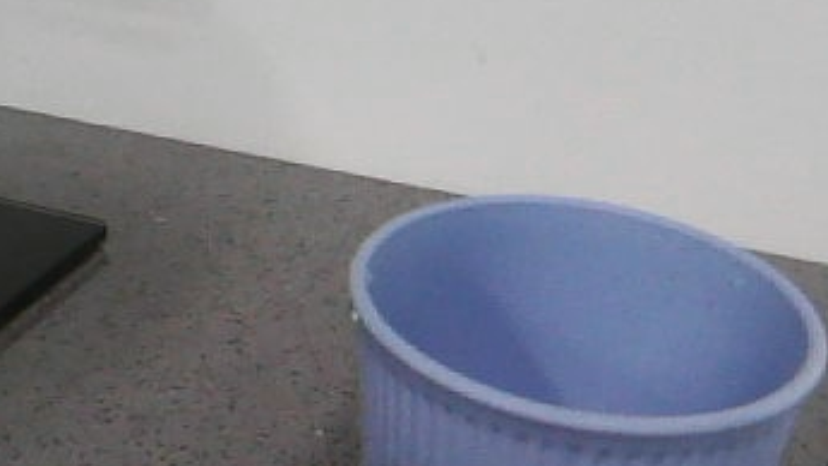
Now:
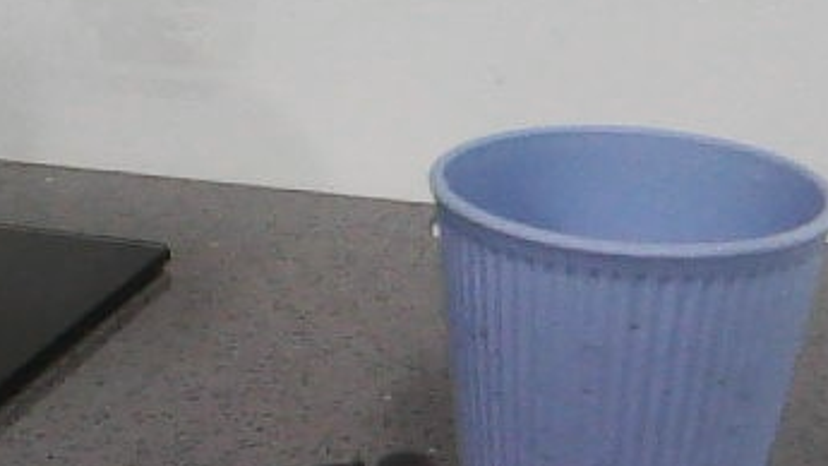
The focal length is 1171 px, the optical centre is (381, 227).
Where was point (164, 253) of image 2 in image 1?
[100, 231]
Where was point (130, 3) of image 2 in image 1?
out of view
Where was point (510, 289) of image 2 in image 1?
[424, 436]
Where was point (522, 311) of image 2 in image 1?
[436, 463]
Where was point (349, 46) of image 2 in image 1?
[321, 8]
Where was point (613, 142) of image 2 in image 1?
[575, 219]
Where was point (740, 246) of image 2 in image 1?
[699, 420]
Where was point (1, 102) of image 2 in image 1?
out of view
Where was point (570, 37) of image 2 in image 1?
[560, 19]
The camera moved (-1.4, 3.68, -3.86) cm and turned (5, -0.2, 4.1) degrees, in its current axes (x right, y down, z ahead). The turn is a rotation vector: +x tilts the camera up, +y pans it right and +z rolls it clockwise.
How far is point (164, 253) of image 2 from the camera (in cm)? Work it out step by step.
Match in image 1: (100, 231)
Lens distortion: small
Without the rotation = (100, 231) rotated by (-5, 0.2, -4.1) degrees = (108, 353)
Parallax in y = 353 − 253 = 100 px
Pixels from centre = 353 − 227 = 126 px
Depth = (focal length × move down − pixels from centre × move ahead) / parallax = (1171 × 3.68 − 126 × (-3.86)) / 100 = (4309.28 − (-486.36)) / 100 = 4795.64 / 100 = 48.0 cm
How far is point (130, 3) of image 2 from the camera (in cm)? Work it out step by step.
Match in image 1: out of view, so can't triangulate
Estimated depth ≈ 56.3 cm
